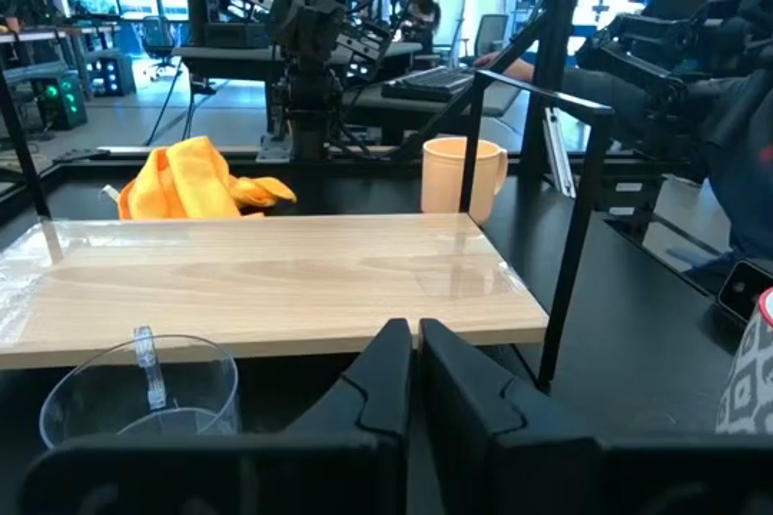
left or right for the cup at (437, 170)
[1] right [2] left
[1] right
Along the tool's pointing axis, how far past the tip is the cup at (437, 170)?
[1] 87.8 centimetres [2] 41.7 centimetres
[2] 41.7 centimetres
